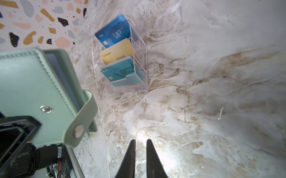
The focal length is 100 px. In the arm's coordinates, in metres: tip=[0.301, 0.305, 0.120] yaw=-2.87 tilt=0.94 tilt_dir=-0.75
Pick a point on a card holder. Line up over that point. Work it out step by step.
Card holder: pixel (30, 92)
Spot straight below the gripper: (172, 133)
Error right in the picture ≈ -0.068 m
Error up in the picture ≈ 0.043 m
Picture right, in the arm's axes = (cos(yaw), sin(yaw)) = (cos(-2.87), sin(-2.87)) = (-0.963, -0.268)
Picture up, in the arm's axes = (-sin(yaw), cos(yaw)) = (0.268, -0.963)
Move = error right * picture right + error up * picture up = -0.068 * (-0.963, -0.268) + 0.043 * (0.268, -0.963) = (0.077, -0.023) m
Goal = tip + move = (0.301, 0.305) + (0.077, -0.023) = (0.378, 0.282) m
Length of the move = sqrt(0.077^2 + (-0.023)^2) = 0.080 m
Lined up before the move (within 0.02 m)? 0.080 >= 0.02, so no
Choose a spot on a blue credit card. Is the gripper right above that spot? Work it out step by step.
Blue credit card: pixel (115, 33)
Spot straight below the gripper: (172, 133)
Error right in the picture ≈ -0.083 m
Error up in the picture ≈ 0.186 m
Picture right, in the arm's axes = (cos(yaw), sin(yaw)) = (cos(-2.87), sin(-2.87)) = (-0.963, -0.268)
Picture up, in the arm's axes = (-sin(yaw), cos(yaw)) = (0.268, -0.963)
Move = error right * picture right + error up * picture up = -0.083 * (-0.963, -0.268) + 0.186 * (0.268, -0.963) = (0.130, -0.157) m
Goal = tip + move = (0.301, 0.305) + (0.130, -0.157) = (0.431, 0.148) m
Length of the move = sqrt(0.130^2 + (-0.157)^2) = 0.204 m
Lined up (within 0.02 m)? 0.204 >= 0.02, so no
